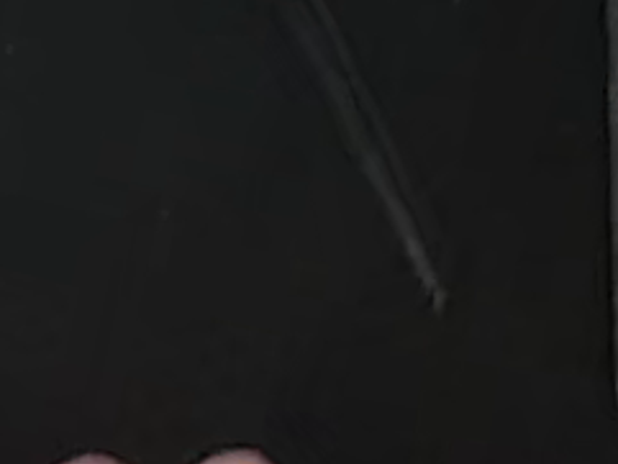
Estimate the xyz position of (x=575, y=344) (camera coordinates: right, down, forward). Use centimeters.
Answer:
(6.2, 2.6, 34.5)

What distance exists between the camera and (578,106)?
0.365 metres

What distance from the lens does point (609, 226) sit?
0.355 meters

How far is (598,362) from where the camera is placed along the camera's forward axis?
343 millimetres

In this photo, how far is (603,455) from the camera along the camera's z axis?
1.101ft

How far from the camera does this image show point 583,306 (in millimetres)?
348

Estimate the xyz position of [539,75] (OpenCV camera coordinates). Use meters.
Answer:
(0.058, -0.040, 0.369)

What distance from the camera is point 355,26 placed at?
1.219 ft

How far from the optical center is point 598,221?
0.355 meters

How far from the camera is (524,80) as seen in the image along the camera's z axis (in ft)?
1.207

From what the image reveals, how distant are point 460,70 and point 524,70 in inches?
0.63

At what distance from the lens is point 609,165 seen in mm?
360

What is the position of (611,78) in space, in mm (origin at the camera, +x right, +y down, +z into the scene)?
(75, -39, 367)
